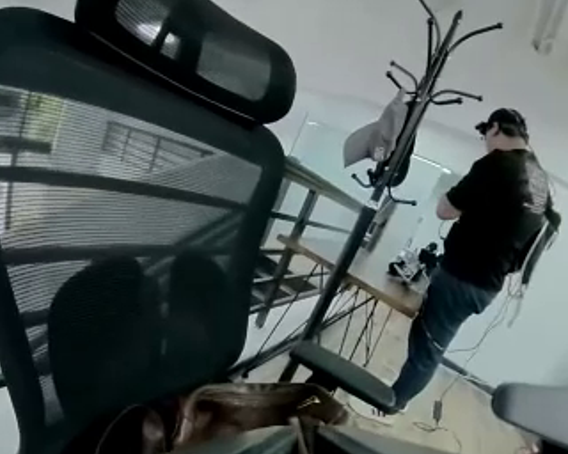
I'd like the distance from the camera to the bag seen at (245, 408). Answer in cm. About 34.8 cm.
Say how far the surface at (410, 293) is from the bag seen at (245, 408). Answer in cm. 91.1 cm or so.
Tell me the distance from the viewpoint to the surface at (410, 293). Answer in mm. Around 1032 mm.
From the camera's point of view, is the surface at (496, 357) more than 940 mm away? yep
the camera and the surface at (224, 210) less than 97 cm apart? yep
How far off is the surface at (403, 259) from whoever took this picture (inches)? It's about 46.8 in away.
